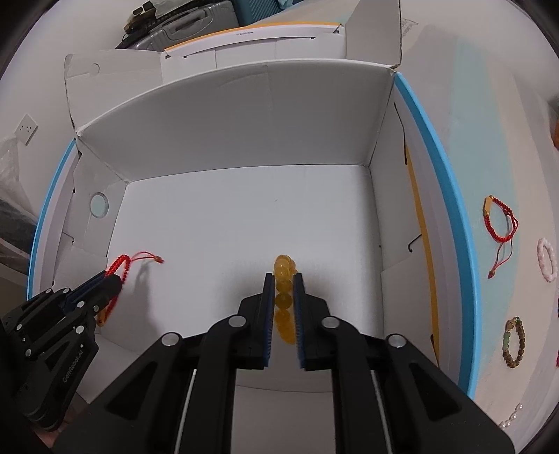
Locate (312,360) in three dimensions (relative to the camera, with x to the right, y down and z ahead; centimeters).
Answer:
(0.9, 4.4, 6.1)

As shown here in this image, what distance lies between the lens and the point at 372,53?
0.477 ft

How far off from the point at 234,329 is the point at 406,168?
131mm

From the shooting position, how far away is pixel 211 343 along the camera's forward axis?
6.1cm

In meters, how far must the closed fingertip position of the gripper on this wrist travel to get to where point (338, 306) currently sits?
0.07

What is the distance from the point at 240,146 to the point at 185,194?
8.7 cm

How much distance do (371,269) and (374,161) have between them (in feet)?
0.34

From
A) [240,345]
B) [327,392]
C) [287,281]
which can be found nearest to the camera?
[240,345]

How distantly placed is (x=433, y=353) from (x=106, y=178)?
1.194 feet

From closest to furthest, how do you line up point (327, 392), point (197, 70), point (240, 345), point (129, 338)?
point (240, 345) → point (327, 392) → point (129, 338) → point (197, 70)

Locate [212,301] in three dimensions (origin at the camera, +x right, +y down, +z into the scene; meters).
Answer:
(-0.067, 0.068, 0.181)

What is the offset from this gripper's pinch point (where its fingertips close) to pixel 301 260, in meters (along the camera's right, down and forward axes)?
(0.013, -0.008, 0.057)

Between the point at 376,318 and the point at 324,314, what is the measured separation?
0.11 metres

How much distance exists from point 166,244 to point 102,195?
12.8 centimetres

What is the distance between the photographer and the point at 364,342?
0.06 metres

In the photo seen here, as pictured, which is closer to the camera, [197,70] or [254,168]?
[254,168]

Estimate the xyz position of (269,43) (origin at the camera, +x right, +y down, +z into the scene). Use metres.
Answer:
(-0.027, -0.310, 0.261)

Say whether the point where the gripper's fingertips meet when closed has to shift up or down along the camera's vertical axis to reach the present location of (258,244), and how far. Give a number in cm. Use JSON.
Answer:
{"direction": "up", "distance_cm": 2.1}

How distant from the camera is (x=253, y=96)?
0.14 m

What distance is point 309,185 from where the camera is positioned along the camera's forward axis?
0.21 m

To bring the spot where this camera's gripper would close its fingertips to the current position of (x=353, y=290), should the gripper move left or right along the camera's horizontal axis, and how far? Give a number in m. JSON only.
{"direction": "right", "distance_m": 0.057}

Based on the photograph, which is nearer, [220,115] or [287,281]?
[287,281]

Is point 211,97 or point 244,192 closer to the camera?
point 211,97

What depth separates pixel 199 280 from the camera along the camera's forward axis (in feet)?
0.62

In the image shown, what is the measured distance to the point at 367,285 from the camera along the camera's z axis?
172 mm

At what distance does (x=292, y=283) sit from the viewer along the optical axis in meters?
0.12

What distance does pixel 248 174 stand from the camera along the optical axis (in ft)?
0.74
